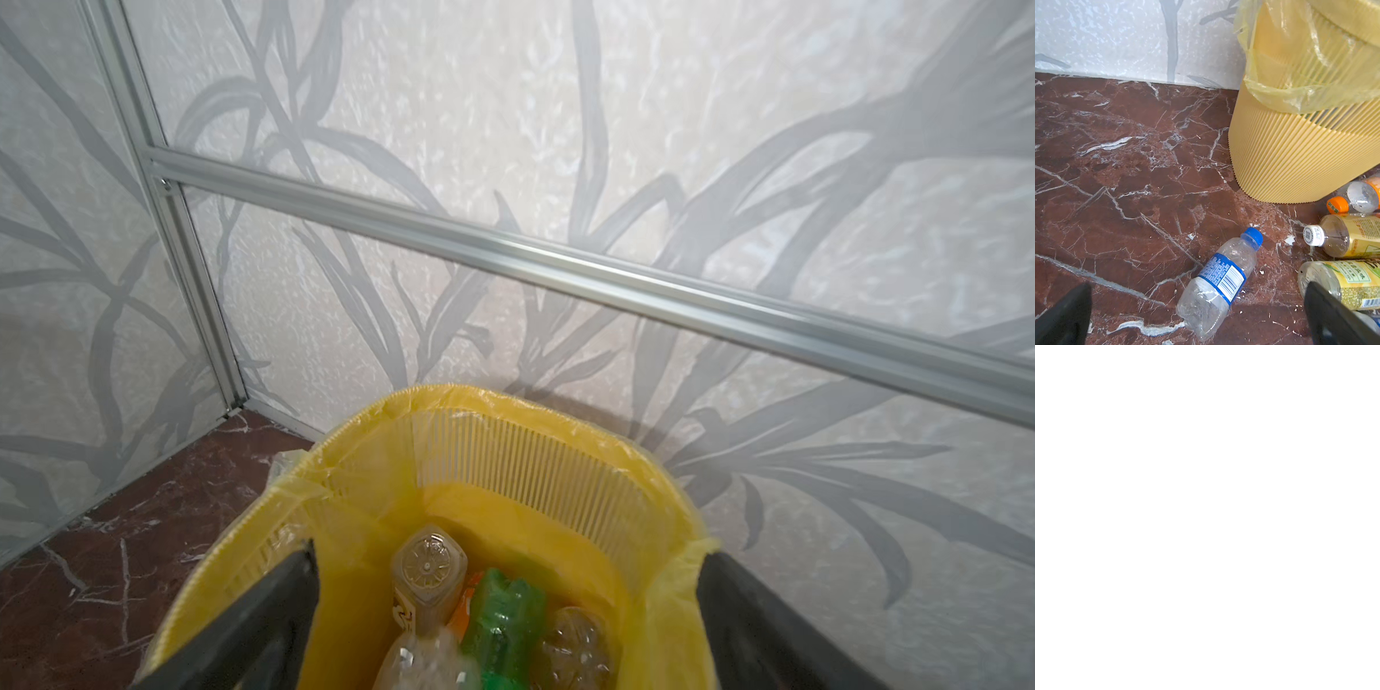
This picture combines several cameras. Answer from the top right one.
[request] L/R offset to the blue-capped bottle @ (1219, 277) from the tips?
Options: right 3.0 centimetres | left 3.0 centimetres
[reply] right 3.0 centimetres
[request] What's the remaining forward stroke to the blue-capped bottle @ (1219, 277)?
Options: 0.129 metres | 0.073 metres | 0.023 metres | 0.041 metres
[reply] 0.129 metres
